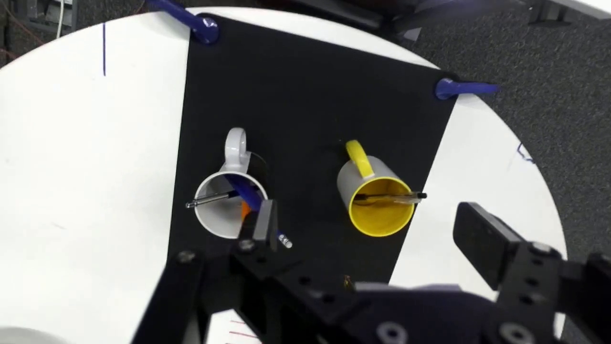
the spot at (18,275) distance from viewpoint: 524 mm
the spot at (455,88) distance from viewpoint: 451 mm
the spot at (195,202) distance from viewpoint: 379 mm
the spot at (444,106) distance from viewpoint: 468 mm
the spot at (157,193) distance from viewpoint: 491 mm
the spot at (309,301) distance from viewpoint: 84 mm
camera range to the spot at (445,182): 508 mm
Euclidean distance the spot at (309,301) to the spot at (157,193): 461 mm
